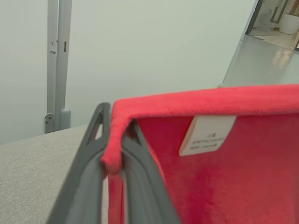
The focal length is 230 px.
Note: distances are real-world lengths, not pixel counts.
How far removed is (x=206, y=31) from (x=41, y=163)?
0.966m

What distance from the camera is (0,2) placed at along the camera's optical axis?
20.40 inches

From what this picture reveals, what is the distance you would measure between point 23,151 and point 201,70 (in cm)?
100.8

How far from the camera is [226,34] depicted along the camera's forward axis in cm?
122.7

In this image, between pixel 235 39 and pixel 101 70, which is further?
pixel 235 39

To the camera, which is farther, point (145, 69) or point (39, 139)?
point (145, 69)

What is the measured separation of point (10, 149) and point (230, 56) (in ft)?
3.938

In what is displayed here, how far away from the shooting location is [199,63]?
121.5 centimetres

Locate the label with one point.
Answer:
(207, 134)

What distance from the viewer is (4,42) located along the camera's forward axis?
0.574 meters

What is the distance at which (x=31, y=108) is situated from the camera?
737 mm

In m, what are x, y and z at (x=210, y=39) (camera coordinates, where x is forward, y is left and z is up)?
(1.165, -0.288, 0.349)

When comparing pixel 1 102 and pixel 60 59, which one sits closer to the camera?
pixel 1 102

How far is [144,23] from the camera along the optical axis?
0.875 metres

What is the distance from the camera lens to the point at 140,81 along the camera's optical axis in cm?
102.6

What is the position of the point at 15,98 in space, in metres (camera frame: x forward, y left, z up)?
(0.680, 0.428, 0.042)

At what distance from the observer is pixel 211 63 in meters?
1.276

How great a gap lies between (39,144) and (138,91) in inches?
23.81
